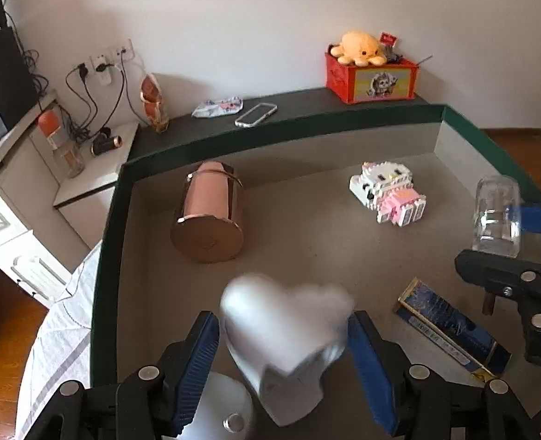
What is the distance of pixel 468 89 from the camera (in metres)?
1.207

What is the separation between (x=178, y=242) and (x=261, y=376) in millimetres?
97

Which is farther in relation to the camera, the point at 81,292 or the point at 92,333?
the point at 81,292

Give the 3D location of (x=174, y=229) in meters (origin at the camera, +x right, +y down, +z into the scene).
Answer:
(-0.055, 0.005, 0.157)

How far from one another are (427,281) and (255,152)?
147 millimetres

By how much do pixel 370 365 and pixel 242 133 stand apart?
6.57 inches

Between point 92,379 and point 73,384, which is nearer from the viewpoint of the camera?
point 73,384

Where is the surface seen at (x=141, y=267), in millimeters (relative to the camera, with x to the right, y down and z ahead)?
(-81, 28, 164)

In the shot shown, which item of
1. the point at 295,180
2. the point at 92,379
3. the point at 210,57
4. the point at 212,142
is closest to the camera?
the point at 92,379

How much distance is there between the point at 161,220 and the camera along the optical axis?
7.97 inches

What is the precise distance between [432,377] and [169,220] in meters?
0.191

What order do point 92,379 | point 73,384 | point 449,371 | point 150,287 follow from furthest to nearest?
point 150,287 → point 449,371 → point 92,379 → point 73,384

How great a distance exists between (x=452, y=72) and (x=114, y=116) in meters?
1.602

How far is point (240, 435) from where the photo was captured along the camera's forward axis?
0.083 meters

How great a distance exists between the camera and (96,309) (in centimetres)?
11.0

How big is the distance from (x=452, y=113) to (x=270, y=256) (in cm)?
19.8

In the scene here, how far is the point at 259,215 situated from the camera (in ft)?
0.667

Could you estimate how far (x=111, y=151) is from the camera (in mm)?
876

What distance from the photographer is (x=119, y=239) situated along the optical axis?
152 millimetres

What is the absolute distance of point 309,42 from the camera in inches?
37.71

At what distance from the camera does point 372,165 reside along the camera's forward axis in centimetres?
19.4

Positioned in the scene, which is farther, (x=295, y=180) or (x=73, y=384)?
(x=295, y=180)

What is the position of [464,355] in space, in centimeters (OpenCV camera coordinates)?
(10.0, 6.7, 10.9)
